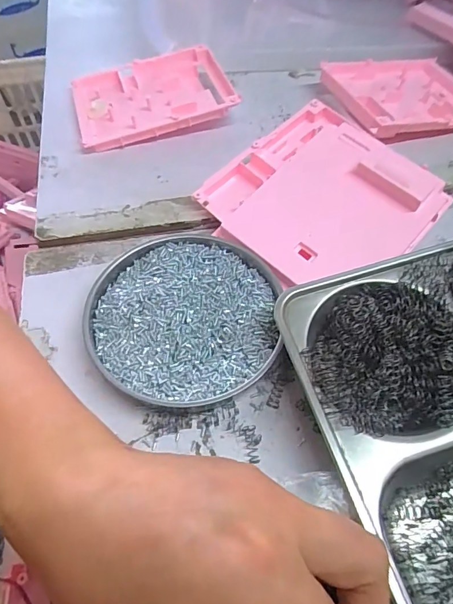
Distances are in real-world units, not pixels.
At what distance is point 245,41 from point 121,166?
0.43m

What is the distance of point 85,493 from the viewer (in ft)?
0.51

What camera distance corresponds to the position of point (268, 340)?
0.29m

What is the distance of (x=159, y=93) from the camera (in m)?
0.45

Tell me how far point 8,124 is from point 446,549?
4.060ft

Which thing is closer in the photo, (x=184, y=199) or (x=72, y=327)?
(x=72, y=327)

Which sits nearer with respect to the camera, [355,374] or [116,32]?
[355,374]

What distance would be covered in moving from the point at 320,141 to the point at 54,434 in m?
0.30

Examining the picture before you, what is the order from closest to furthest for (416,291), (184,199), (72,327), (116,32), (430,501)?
(430,501) < (416,291) < (72,327) < (184,199) < (116,32)

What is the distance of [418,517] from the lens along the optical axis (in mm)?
237

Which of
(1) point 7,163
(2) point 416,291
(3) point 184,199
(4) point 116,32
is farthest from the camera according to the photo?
(1) point 7,163

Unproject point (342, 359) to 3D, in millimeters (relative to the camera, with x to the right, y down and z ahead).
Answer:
(70, 35, 259)

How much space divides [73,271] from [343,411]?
0.753 feet

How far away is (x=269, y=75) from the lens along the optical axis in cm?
49.7

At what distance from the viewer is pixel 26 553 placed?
15.3cm

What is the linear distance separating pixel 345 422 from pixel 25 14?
1.43m

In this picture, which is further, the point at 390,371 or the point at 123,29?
the point at 123,29

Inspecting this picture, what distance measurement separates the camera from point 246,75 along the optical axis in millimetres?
498

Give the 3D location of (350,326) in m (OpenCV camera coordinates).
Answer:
(0.077, 0.015, 0.267)

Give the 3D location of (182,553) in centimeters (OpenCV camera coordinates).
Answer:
(-1.4, 8.0, 13.7)

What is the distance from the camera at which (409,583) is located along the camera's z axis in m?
0.22

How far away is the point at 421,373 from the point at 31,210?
831 mm

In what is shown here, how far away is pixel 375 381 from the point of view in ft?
0.82
